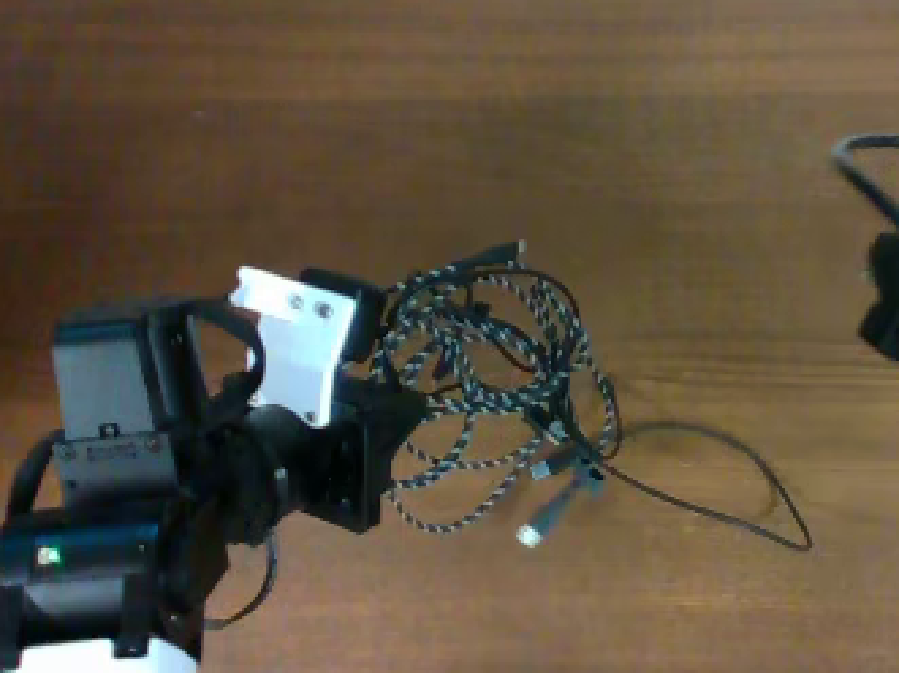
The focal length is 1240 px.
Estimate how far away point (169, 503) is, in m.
0.505
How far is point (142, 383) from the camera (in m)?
0.529
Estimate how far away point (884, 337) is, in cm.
58.9
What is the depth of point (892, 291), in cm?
65.4
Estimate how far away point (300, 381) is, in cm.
66.3
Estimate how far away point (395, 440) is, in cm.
70.3
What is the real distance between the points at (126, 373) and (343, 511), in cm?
15.2
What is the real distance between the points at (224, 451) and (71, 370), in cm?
8.8
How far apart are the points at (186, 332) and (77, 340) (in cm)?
5.0
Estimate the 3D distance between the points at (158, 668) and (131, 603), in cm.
2.7
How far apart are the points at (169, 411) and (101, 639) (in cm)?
11.6
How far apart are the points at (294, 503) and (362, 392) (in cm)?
6.9
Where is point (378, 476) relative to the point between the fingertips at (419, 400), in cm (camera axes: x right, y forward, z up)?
-1.4, -4.7, -4.0
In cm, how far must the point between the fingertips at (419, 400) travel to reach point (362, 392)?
8.0
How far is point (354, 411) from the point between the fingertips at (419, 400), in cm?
10.5
